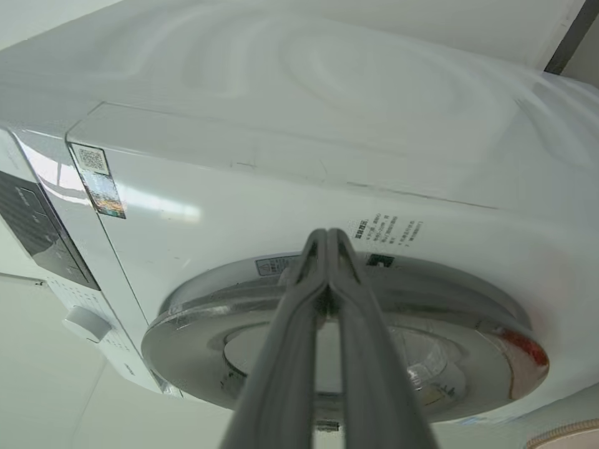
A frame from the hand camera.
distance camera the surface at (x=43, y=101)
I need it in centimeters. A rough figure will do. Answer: 26 cm
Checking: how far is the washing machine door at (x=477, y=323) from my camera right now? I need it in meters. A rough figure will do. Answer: 0.24 m
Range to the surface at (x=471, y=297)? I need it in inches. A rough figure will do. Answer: 10 in
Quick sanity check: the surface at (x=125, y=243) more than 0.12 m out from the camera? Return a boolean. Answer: True
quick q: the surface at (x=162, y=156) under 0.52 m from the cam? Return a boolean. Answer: True
